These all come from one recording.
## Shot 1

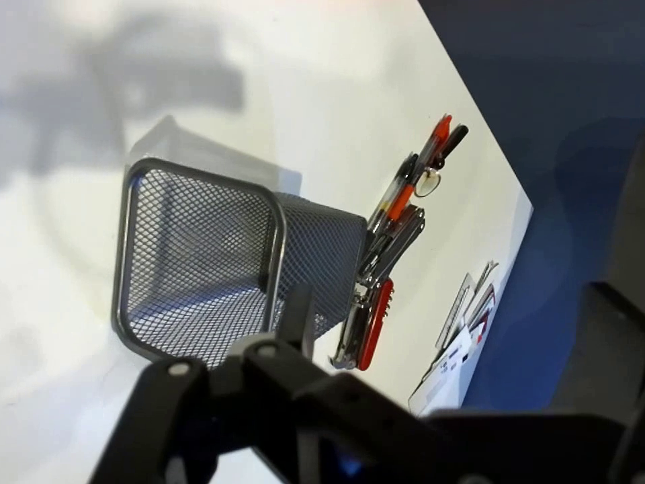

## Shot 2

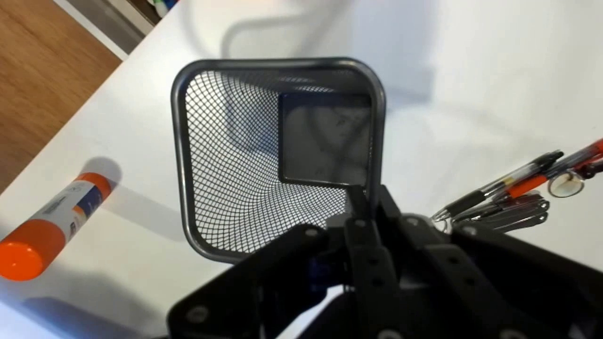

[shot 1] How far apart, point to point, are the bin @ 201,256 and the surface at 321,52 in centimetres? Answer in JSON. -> {"answer_cm": 15.5}
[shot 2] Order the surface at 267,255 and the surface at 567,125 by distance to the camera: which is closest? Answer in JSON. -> {"answer": "surface at 267,255"}
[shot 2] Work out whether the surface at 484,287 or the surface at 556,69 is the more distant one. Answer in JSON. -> {"answer": "surface at 556,69"}
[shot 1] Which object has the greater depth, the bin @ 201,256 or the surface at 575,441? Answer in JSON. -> {"answer": "bin @ 201,256"}
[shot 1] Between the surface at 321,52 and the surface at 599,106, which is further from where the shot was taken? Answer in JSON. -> {"answer": "surface at 599,106"}
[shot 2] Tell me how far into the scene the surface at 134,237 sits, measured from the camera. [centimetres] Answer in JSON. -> {"answer_cm": 30.9}
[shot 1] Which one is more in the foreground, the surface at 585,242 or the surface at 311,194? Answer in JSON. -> {"answer": "surface at 311,194"}
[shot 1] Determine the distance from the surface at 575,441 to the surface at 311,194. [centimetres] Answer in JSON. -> {"answer_cm": 28.9}
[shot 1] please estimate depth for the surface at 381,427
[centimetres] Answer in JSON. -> {"answer_cm": 8.3}
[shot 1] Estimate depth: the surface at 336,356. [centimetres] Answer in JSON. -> {"answer_cm": 43.8}
